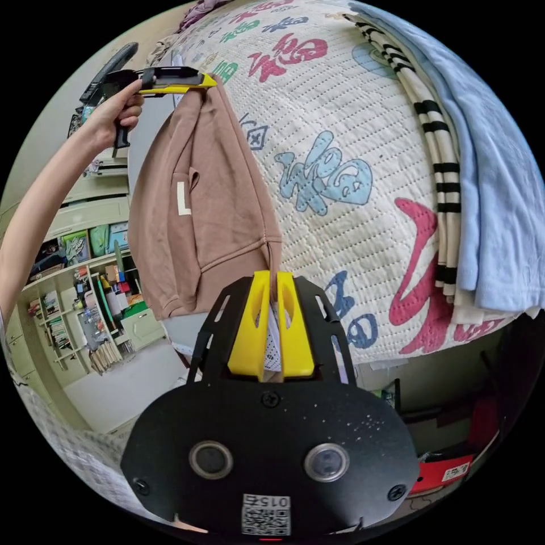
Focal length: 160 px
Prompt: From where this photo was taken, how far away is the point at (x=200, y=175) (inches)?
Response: The point at (x=200, y=175) sits about 8.4 inches away.

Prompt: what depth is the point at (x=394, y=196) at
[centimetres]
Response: Its depth is about 12.2 centimetres.

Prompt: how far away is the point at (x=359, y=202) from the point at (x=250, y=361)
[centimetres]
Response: Approximately 16.7 centimetres.

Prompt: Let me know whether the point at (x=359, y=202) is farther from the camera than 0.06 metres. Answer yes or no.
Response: Yes

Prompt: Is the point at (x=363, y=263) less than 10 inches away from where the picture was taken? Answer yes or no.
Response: Yes

